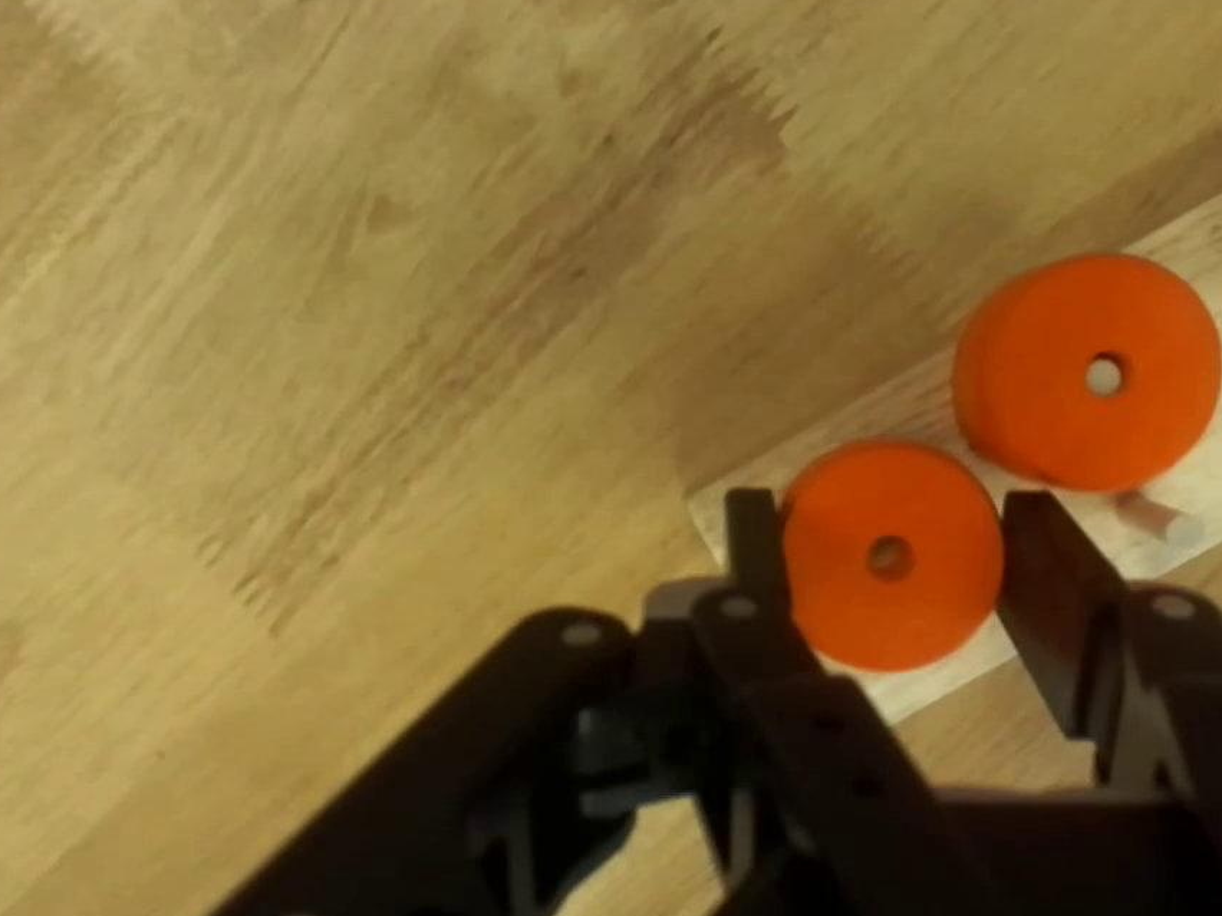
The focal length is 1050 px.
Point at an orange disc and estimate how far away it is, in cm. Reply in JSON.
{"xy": [895, 556], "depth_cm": 16.5}
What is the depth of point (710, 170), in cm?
18.8
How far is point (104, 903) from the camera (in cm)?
20.2
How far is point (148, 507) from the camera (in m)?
0.194
